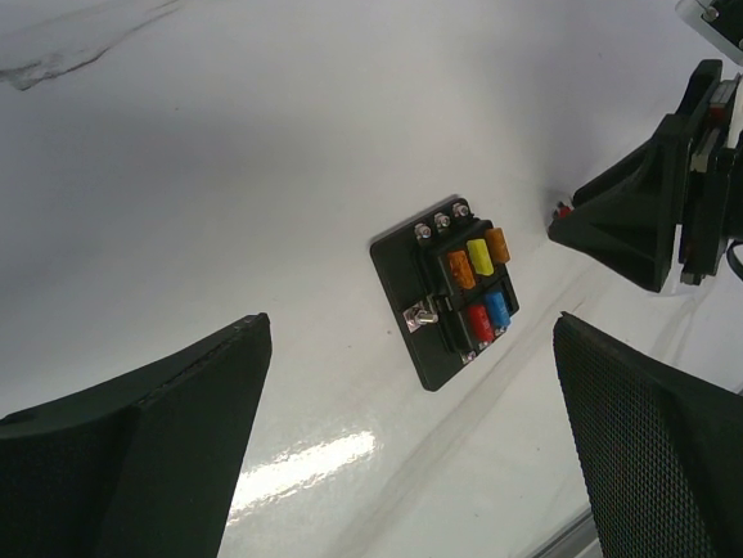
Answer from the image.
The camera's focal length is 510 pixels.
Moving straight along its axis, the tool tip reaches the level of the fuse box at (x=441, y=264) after 2.9 inches.
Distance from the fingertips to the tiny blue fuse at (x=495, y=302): 4.6 inches.
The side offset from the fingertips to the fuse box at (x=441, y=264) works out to 0.8 inches to the right.
